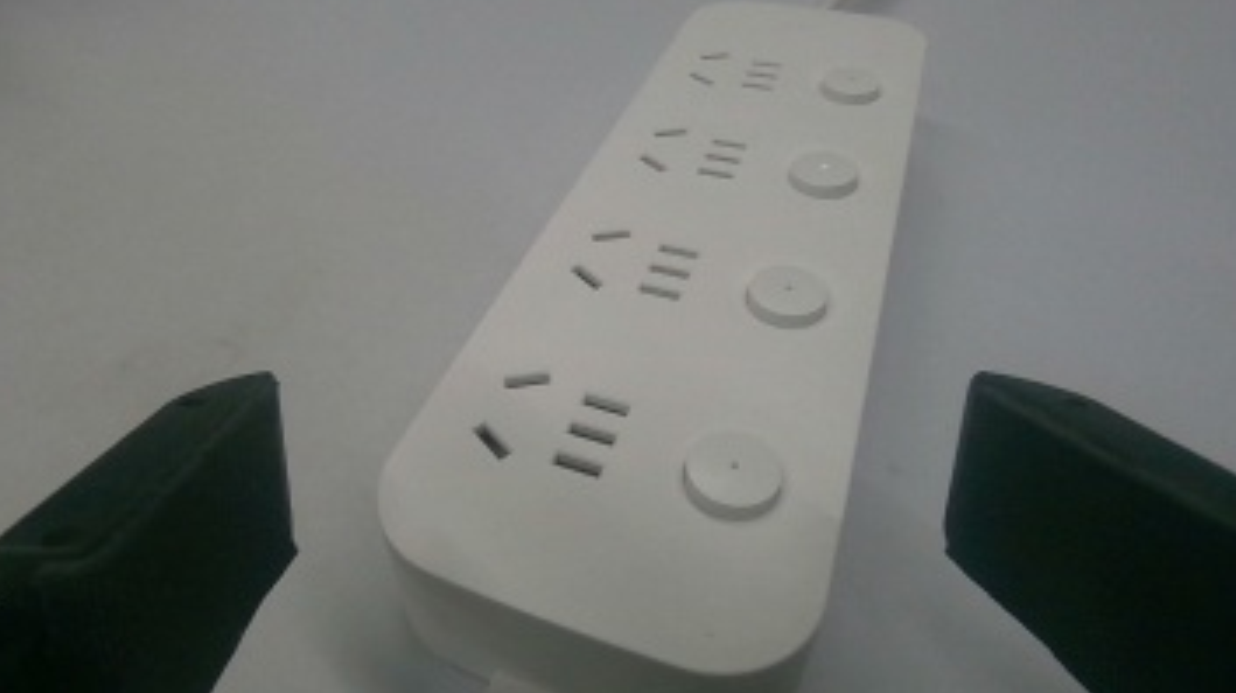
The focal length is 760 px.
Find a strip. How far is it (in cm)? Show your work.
Location: (667, 337)
Edge pixels: (476, 330), (861, 402)
Size in pixels = √((861 − 476)² + (402 − 330)²) = 392 px
Real size ≈ 6.6 cm
Distance from the camera = focal length × real size / size in pixels = 760 × 6.6 / 392 = 12.8 cm
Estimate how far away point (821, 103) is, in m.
0.186
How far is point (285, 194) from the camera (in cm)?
22.5
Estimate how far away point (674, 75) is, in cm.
20.0
